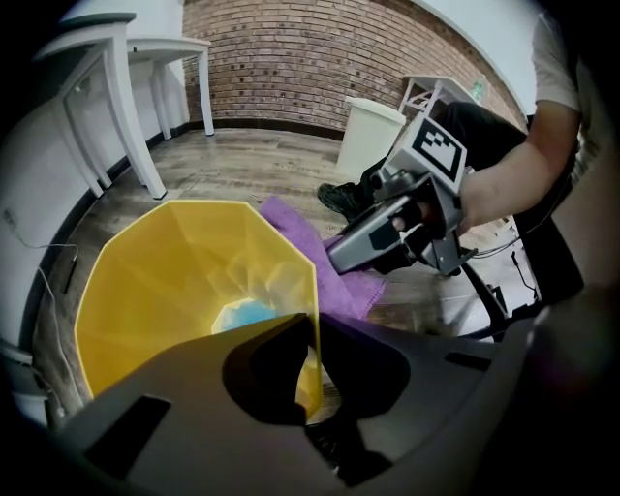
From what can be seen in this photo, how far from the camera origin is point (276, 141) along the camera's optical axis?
942 millimetres

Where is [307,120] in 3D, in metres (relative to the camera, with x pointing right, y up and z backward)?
(-0.022, 1.083, -1.054)

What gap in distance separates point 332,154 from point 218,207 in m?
1.06

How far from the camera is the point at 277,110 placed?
98.2cm

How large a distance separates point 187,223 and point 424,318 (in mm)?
634

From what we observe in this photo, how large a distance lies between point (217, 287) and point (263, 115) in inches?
58.25

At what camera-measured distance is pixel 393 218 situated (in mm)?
120

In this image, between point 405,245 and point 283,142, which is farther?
point 283,142

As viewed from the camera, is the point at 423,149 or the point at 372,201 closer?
the point at 423,149

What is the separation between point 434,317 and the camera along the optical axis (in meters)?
0.39

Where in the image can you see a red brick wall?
[310,59]

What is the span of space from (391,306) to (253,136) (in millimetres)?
1393

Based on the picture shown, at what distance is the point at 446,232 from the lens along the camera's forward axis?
10.0 centimetres

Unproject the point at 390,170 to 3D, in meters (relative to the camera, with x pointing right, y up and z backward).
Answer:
(0.093, 0.085, -0.146)

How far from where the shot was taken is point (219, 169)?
2.120 feet

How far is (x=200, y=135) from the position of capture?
3.037 ft

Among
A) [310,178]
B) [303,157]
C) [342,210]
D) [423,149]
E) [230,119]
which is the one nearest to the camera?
[423,149]

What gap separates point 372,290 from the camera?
0.14 metres
